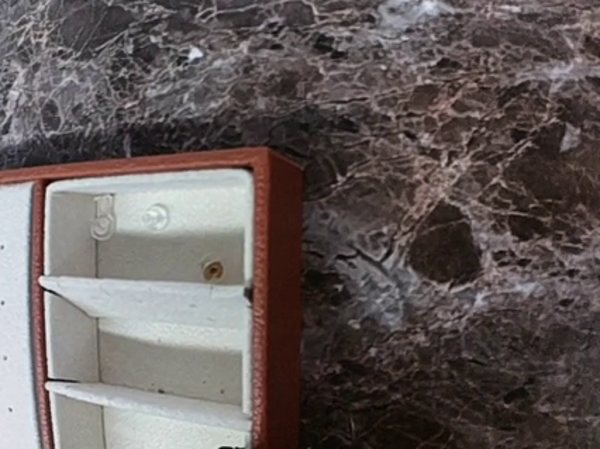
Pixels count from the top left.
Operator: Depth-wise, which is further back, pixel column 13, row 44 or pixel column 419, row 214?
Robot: pixel column 13, row 44
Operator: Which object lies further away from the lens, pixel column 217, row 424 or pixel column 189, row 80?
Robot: pixel column 189, row 80
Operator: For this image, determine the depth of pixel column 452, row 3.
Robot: 0.101 m
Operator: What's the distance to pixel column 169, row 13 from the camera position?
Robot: 0.122 m
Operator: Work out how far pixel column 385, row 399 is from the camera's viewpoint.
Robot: 0.103 m
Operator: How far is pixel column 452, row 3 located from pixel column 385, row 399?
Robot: 0.092 m
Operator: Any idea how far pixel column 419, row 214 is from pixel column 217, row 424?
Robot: 0.061 m
